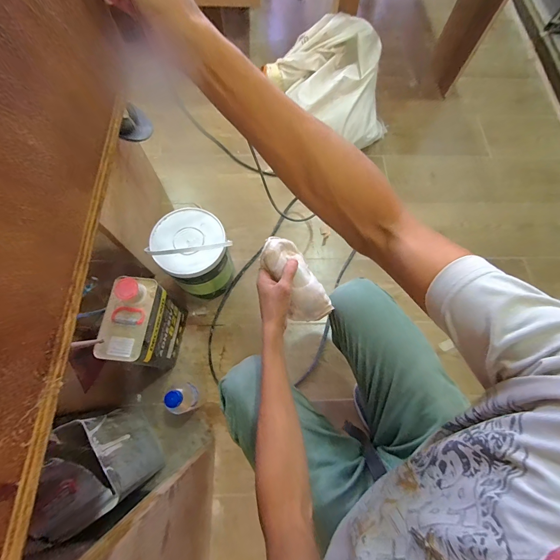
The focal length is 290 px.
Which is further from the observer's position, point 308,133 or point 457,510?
point 308,133

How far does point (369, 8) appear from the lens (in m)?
1.511

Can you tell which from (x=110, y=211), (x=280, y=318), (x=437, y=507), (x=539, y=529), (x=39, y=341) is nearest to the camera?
(x=539, y=529)

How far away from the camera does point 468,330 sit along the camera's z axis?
0.231m

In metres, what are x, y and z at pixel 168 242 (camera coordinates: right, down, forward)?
(-0.257, -0.087, 0.663)

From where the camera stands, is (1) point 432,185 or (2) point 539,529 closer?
(2) point 539,529

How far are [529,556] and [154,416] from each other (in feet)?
2.522

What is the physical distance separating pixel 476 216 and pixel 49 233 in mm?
1148

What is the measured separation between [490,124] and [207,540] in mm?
1609

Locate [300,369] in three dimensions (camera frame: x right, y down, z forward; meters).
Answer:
(0.055, 0.239, 0.771)

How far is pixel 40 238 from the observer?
0.653 feet

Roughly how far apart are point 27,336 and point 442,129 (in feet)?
4.368

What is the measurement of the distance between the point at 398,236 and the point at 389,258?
25mm

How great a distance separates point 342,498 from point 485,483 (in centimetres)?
30.2

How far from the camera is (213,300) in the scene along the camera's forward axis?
2.748 ft

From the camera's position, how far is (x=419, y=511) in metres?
0.228

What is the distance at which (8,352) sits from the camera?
6.87 inches

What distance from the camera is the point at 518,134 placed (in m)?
1.093

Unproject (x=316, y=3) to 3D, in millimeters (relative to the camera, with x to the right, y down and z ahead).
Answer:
(197, -1499, 1549)

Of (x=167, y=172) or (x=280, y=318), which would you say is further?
(x=167, y=172)

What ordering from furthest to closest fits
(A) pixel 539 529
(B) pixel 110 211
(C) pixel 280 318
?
(B) pixel 110 211 > (C) pixel 280 318 > (A) pixel 539 529

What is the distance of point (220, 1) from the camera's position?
1.210 meters

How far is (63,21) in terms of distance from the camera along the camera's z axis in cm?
22.5
